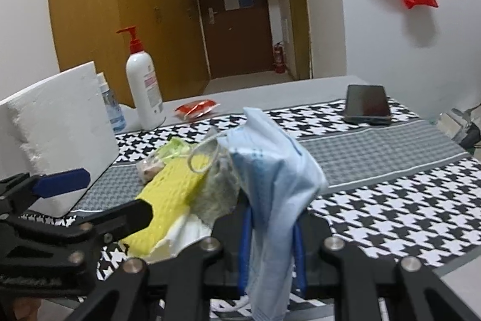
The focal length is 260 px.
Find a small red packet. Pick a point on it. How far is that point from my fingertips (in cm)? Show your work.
Where the fingertips would meet: at (272, 199), depth ≈ 12.9 cm
Small red packet: at (187, 112), depth ≈ 45.4 cm
Forward = object depth - fingertip depth = 45.4 - 12.9 = 32.5 cm
Right of the fingertips ≈ -15.4 cm
Down from the fingertips ≈ -6.9 cm
Straight-line distance = √(forward² + right² + down²) = √(32.5² + (-15.4)² + (-6.9)²) = 36.6 cm
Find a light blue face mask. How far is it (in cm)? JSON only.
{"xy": [280, 177], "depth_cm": 9.9}
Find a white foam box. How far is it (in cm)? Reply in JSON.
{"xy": [52, 127], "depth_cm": 22.7}
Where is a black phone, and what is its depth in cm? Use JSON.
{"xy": [368, 104], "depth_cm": 40.8}
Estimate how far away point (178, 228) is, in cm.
18.9
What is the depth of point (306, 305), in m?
0.142
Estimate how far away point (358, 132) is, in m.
0.351
